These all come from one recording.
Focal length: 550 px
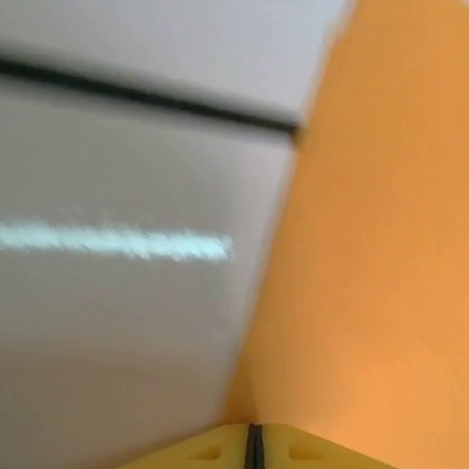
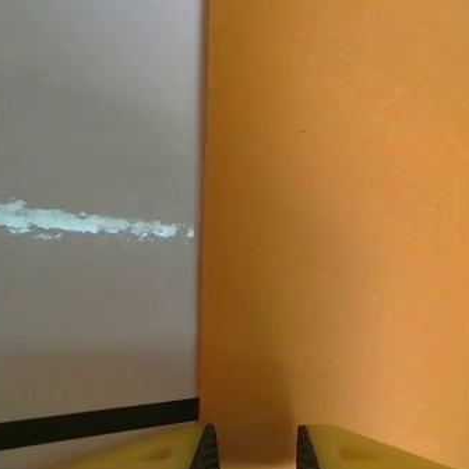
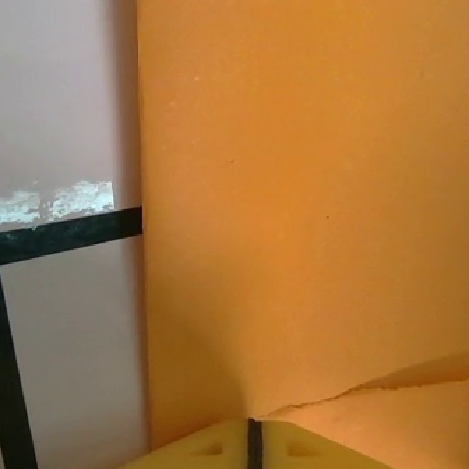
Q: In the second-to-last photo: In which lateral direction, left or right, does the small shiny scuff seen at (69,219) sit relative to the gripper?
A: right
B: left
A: B
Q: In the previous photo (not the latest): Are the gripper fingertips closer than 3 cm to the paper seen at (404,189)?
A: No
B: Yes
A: A
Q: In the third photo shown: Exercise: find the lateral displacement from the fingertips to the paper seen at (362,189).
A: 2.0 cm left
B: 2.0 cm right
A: B
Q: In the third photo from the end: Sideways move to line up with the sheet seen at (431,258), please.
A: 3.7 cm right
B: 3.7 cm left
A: A
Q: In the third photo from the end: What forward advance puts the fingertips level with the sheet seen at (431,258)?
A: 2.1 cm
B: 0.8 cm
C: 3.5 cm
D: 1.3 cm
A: C
